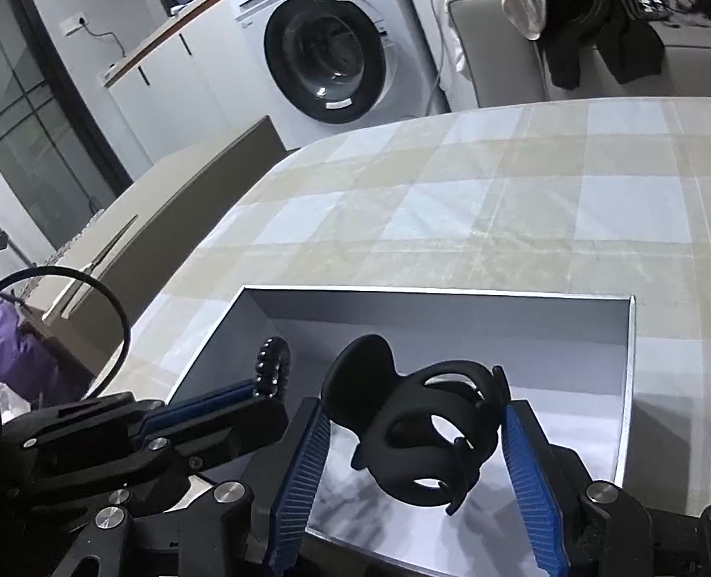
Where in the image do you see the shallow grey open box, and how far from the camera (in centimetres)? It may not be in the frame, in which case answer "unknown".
(440, 299), 16 centimeters
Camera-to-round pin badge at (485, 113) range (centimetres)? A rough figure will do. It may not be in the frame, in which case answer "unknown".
unknown
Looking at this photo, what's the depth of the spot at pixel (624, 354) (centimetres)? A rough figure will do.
13 centimeters
